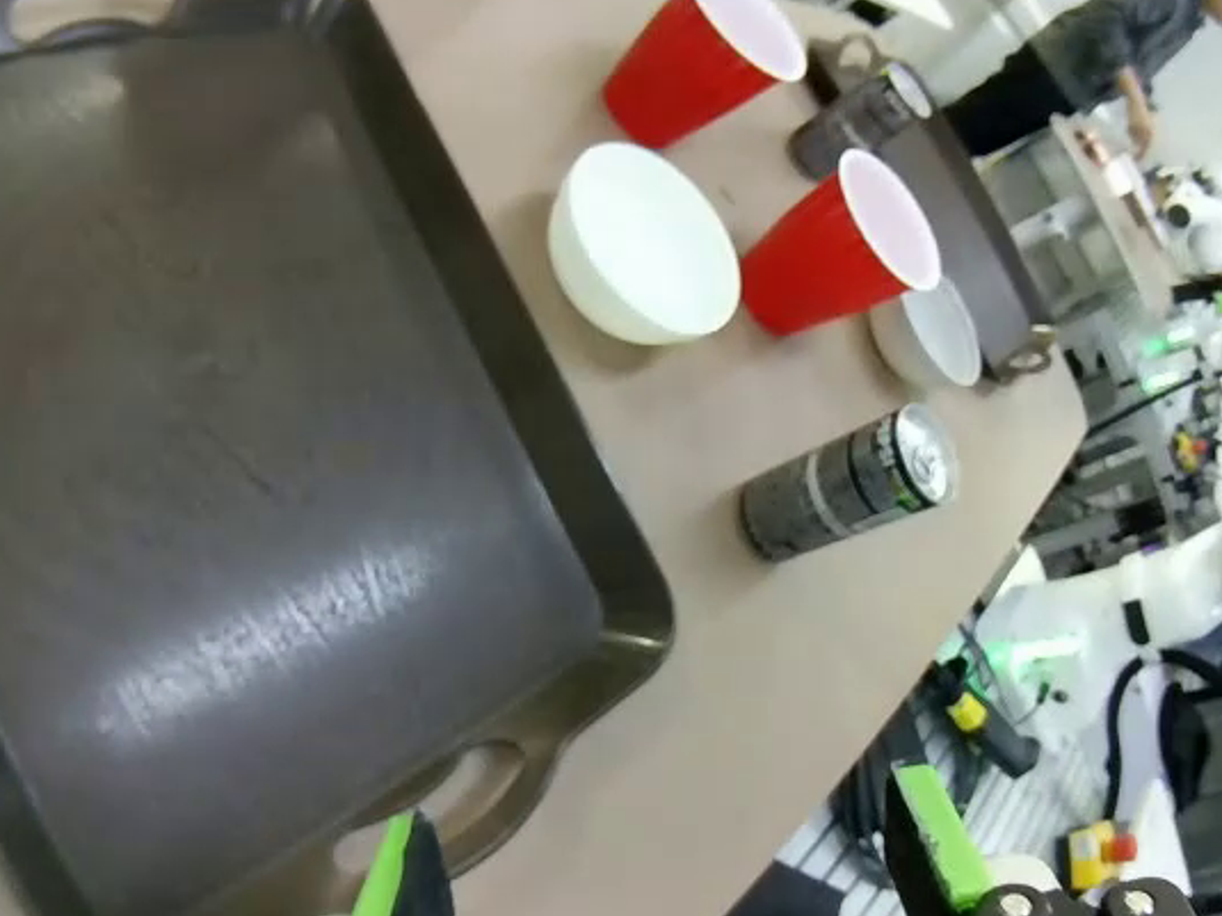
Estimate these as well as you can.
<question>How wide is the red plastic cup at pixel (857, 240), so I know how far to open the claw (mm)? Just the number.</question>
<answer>78</answer>
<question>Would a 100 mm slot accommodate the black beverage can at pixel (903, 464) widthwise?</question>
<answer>yes</answer>
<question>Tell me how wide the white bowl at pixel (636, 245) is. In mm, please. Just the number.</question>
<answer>107</answer>
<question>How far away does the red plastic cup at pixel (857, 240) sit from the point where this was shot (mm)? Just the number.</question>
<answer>444</answer>
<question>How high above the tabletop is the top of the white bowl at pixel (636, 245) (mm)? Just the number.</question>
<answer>50</answer>
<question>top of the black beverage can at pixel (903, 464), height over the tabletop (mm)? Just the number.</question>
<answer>116</answer>
